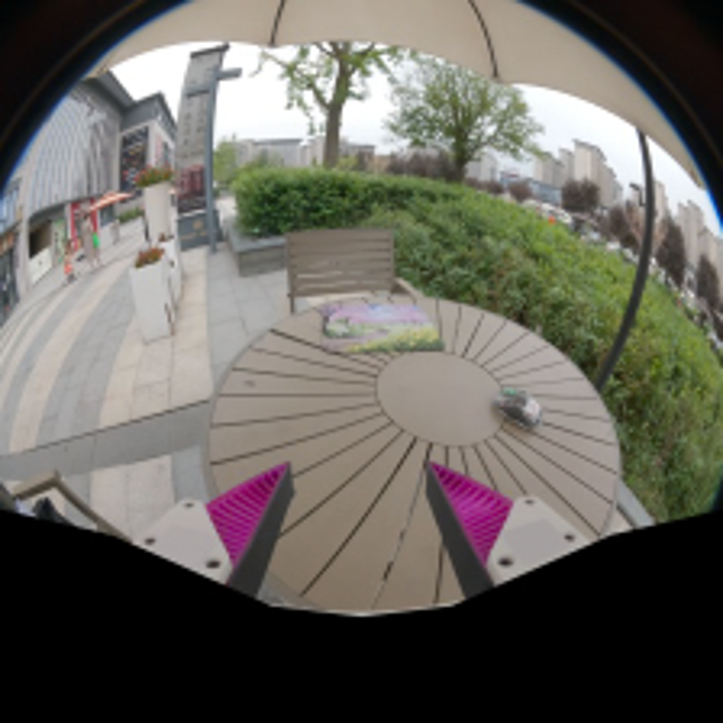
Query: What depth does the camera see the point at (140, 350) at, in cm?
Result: 184.3 centimeters
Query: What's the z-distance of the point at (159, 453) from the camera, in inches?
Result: 45.7 inches
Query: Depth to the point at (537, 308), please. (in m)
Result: 1.755 meters
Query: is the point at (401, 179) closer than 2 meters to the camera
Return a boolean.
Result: false
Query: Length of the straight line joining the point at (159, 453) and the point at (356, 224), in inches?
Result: 143.3 inches
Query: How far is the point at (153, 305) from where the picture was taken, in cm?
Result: 183.5 centimeters
